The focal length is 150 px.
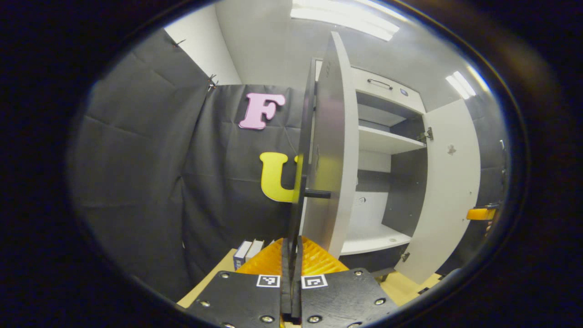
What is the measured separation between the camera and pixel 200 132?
633 millimetres

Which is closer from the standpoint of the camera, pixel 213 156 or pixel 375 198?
pixel 375 198

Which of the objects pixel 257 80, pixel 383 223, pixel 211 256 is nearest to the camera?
pixel 383 223

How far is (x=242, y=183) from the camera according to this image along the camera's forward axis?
0.597 metres

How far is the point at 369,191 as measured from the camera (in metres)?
0.464

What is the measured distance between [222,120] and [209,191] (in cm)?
39.9

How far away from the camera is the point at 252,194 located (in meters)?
0.591

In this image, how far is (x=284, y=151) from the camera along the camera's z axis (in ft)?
2.004

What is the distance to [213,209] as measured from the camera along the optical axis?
0.584m

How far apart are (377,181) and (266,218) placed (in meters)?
0.477

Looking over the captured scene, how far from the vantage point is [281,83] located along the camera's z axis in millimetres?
895

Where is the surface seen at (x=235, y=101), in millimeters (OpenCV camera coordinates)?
(-285, -377, 647)

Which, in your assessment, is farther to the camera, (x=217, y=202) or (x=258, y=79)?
(x=258, y=79)

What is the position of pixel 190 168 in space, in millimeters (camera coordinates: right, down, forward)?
(-506, 13, 610)

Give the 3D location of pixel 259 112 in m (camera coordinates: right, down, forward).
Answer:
(-0.147, -0.289, 0.635)

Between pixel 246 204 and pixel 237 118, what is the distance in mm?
455

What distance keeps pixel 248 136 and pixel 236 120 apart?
0.382ft

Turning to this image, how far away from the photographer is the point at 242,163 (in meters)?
0.607

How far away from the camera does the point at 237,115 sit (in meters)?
0.634

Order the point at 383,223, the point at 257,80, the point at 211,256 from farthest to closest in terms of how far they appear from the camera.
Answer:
the point at 257,80 > the point at 211,256 > the point at 383,223

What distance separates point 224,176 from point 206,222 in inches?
11.30

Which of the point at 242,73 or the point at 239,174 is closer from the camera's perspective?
the point at 239,174

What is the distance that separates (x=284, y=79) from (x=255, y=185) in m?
0.866
